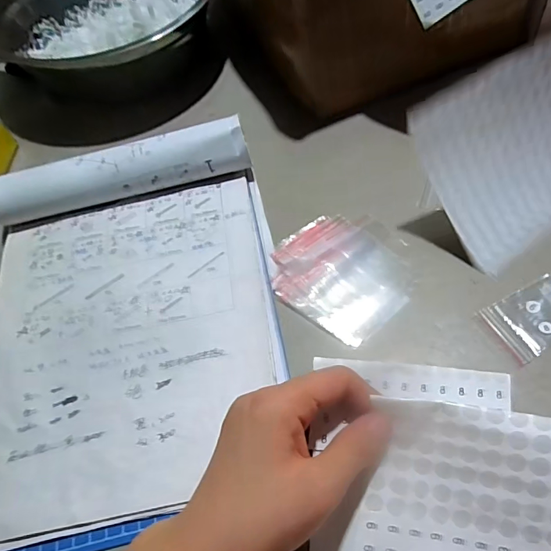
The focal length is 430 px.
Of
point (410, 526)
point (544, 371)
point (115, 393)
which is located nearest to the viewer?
point (410, 526)

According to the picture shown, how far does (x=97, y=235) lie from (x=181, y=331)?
0.409ft

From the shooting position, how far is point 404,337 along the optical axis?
29.7 centimetres

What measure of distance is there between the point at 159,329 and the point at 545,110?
0.330 metres

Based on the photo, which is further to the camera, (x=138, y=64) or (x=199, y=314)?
(x=138, y=64)

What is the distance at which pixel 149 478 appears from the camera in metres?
0.268

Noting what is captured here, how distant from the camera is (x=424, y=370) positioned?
0.252 m

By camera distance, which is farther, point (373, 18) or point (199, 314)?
point (373, 18)

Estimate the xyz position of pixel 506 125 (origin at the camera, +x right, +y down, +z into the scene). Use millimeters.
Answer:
(172, -109, 324)

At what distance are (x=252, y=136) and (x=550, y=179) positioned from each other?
27.3 centimetres

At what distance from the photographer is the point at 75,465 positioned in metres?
0.280

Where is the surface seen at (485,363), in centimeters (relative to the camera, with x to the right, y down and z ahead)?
(14.2, 6.0, 27.3)

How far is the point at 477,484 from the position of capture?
211 mm

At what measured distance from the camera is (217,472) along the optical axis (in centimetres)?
20.8

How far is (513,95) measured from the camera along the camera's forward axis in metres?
0.317

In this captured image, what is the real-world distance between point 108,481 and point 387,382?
184 mm

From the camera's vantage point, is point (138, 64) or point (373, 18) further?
point (138, 64)

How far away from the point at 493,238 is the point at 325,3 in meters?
0.231

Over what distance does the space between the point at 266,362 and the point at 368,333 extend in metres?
0.075

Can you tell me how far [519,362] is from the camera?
0.268 meters

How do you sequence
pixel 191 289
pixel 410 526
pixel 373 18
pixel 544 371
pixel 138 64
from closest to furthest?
pixel 410 526 → pixel 544 371 → pixel 191 289 → pixel 373 18 → pixel 138 64

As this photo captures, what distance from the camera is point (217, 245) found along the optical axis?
369 mm

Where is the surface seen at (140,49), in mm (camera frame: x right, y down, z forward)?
(-119, -202, 462)
